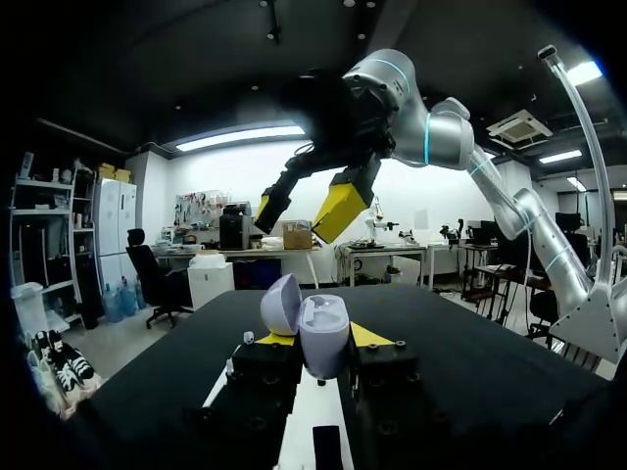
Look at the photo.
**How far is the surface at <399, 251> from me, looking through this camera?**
2306 millimetres

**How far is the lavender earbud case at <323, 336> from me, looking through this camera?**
89 millimetres

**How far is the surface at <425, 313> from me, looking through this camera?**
436 millimetres

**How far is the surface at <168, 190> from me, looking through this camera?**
2899 millimetres

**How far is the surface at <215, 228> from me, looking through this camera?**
2929 millimetres

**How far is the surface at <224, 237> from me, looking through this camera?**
2525 millimetres

